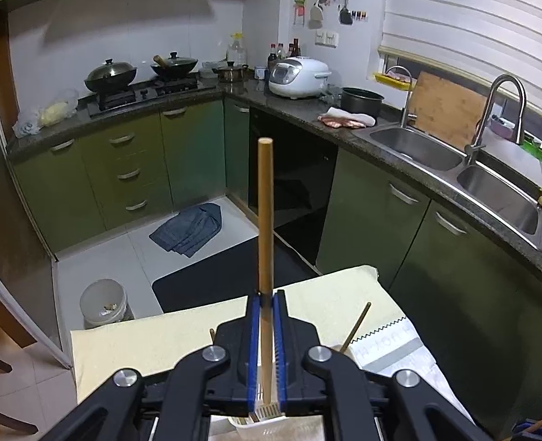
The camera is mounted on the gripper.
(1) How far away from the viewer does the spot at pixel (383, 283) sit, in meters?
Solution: 1.06 m
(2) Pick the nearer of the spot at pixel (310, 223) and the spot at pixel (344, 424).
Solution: the spot at pixel (344, 424)
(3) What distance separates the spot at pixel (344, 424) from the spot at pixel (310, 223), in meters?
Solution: 1.31 m
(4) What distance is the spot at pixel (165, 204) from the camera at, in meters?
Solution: 1.77 m
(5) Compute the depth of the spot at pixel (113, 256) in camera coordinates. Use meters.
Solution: 1.52 m
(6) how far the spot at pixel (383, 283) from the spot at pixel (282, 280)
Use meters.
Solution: 0.56 m
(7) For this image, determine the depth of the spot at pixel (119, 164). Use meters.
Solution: 1.41 m
